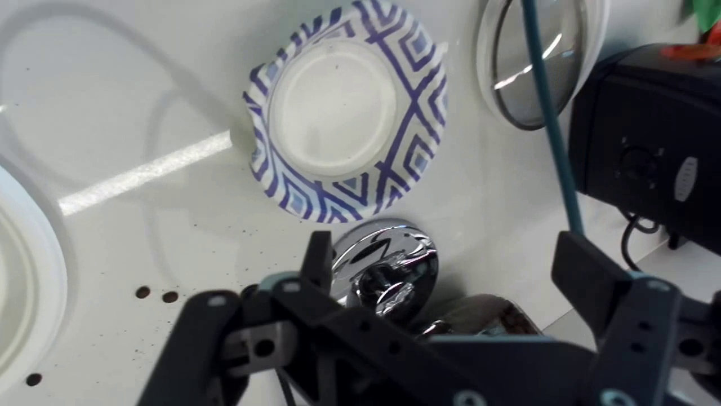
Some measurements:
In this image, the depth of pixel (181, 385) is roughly 8 cm.
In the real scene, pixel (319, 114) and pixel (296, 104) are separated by 2 cm, point to point.
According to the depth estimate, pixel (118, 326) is 29 cm from the camera.
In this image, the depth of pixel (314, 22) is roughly 24 cm.
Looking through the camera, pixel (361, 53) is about 30 cm away.
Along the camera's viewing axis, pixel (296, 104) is 29 cm out.
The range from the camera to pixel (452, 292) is 45 cm.
